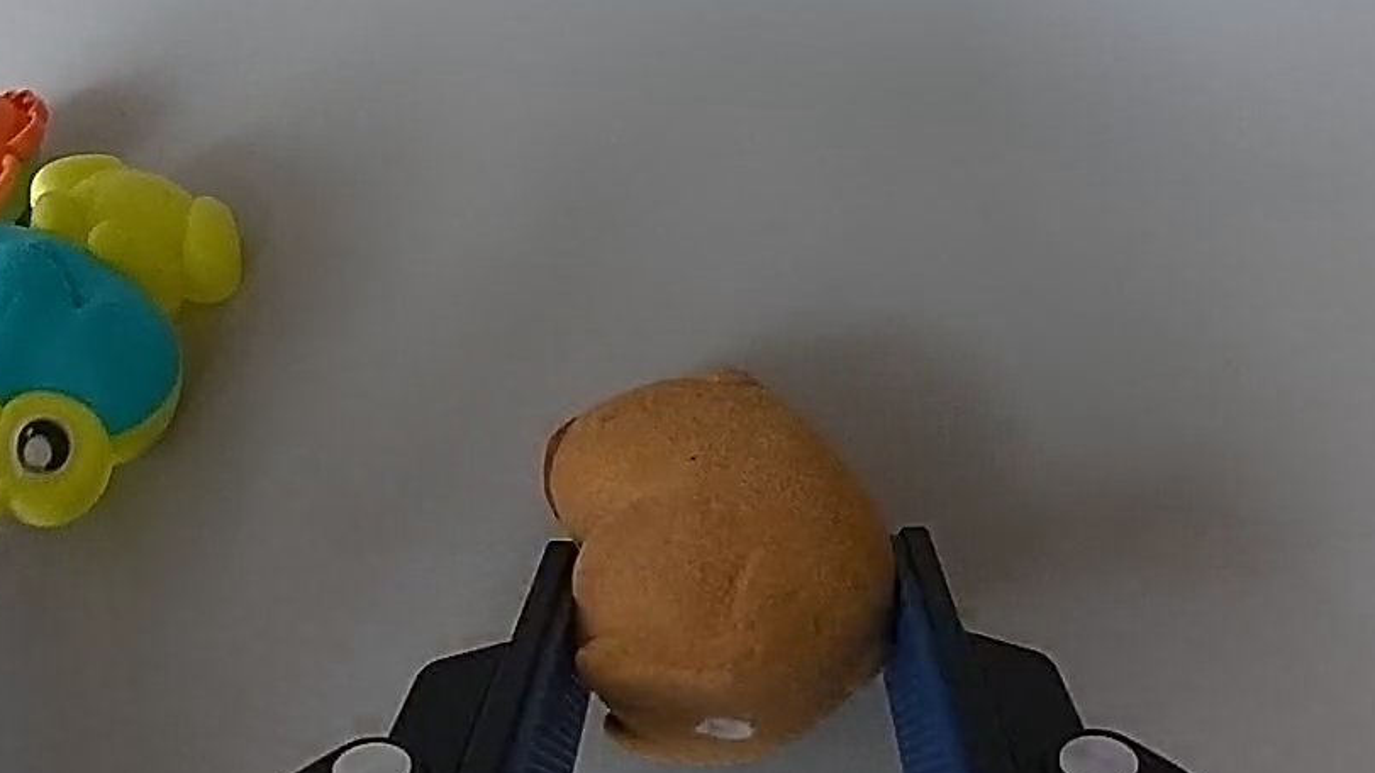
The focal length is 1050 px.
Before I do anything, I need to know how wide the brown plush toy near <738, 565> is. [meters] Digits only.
0.032

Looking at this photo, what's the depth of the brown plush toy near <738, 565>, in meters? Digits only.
0.098

